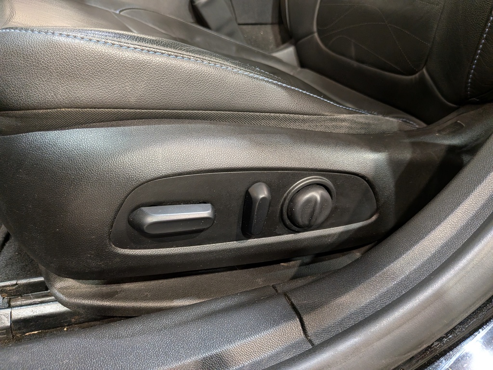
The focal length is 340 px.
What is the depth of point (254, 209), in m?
0.317
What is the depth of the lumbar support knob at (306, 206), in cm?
34.8
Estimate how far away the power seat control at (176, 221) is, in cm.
30.1
